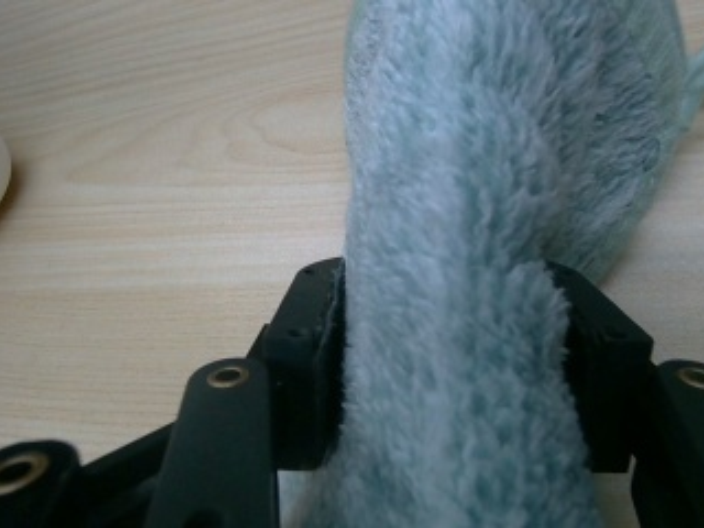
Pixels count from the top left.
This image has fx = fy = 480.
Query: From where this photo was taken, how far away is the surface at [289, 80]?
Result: 192 mm
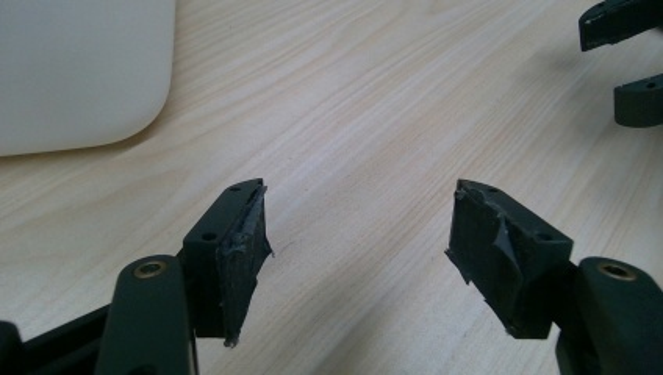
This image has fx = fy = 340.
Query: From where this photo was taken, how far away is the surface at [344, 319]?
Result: 127 mm
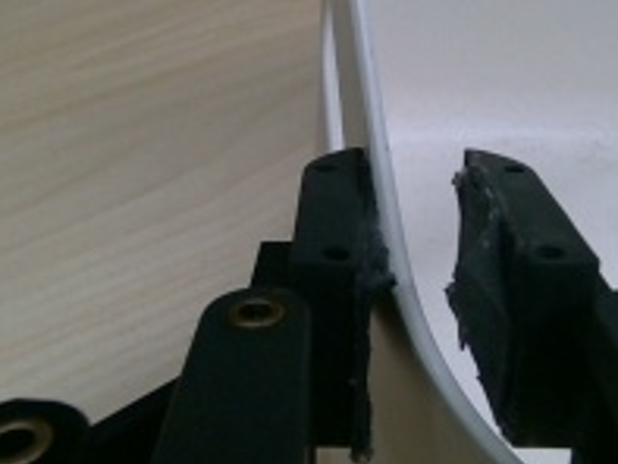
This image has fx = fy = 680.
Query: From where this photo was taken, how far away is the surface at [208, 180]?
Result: 258 mm
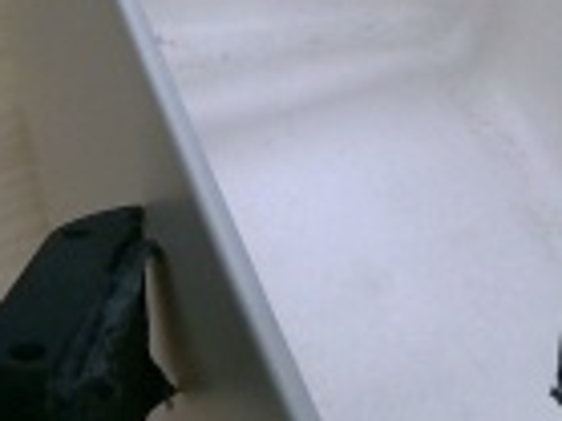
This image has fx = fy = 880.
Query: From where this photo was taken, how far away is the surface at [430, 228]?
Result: 267 mm
